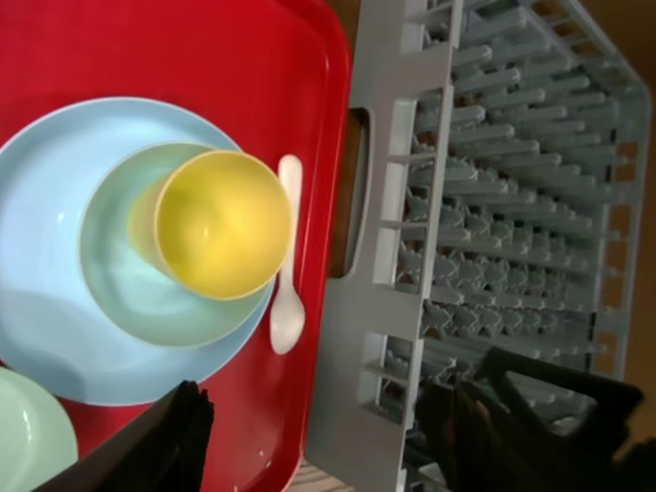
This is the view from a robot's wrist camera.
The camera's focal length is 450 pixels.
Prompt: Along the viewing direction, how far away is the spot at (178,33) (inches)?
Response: About 11.5 inches.

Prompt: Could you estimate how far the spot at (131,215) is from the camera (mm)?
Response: About 257 millimeters.

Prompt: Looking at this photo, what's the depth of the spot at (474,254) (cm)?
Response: About 50.8 centimeters.

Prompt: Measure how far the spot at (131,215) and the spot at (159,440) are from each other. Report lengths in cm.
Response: About 21.1 centimeters.

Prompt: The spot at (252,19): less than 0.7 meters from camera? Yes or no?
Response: Yes.

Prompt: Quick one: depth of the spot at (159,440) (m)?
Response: About 0.070 meters.

